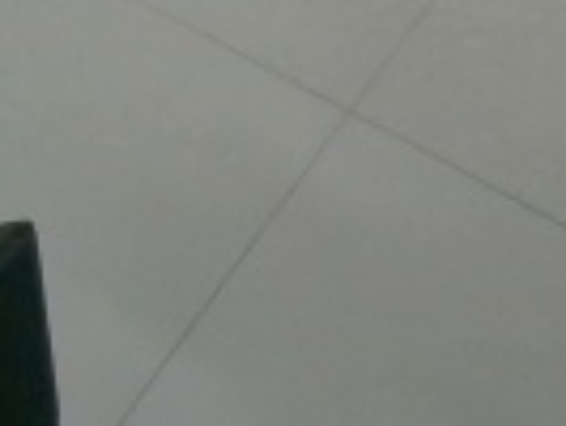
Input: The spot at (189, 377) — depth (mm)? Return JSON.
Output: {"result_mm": 179}
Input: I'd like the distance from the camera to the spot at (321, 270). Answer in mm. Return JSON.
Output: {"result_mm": 181}
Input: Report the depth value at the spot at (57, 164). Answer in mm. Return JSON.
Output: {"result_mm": 205}
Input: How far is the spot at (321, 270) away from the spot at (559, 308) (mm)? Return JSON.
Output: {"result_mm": 46}
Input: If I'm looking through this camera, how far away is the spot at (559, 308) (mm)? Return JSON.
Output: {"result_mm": 167}
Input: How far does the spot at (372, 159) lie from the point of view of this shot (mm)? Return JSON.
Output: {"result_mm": 188}
